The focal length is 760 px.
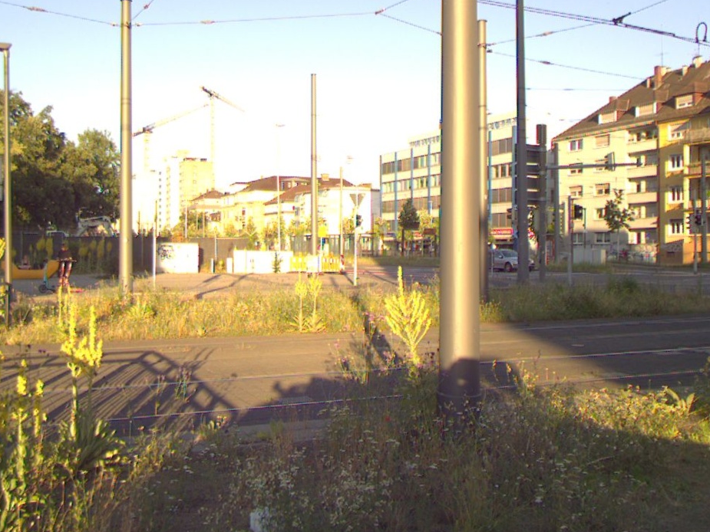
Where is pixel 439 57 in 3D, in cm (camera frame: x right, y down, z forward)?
(57, -139, 529)

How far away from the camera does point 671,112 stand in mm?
83015

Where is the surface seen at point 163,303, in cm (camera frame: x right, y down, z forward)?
(-391, 73, 1500)

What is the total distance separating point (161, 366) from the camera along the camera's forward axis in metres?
8.56

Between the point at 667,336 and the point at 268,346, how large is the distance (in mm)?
6236

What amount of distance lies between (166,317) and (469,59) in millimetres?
8526

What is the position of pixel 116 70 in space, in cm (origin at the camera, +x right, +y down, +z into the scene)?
(-499, -393, 1522)

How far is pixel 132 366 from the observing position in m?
8.56

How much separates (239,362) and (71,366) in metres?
1.97

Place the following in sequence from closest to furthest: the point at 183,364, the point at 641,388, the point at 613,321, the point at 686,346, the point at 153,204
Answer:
1. the point at 641,388
2. the point at 183,364
3. the point at 686,346
4. the point at 613,321
5. the point at 153,204

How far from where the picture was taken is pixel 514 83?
33492 mm

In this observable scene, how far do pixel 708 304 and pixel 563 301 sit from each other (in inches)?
164

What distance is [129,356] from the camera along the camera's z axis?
30.6 feet

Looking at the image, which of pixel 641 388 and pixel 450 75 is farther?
pixel 641 388

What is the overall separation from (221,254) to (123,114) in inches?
1398

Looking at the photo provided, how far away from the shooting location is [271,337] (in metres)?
11.4

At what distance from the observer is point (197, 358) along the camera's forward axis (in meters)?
9.19

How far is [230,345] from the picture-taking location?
34.7ft

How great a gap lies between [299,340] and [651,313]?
8.61 meters

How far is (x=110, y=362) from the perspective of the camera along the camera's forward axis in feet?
29.0

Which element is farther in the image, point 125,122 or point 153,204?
point 153,204

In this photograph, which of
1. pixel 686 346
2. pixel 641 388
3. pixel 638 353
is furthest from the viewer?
pixel 686 346

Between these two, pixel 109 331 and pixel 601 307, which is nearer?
pixel 109 331
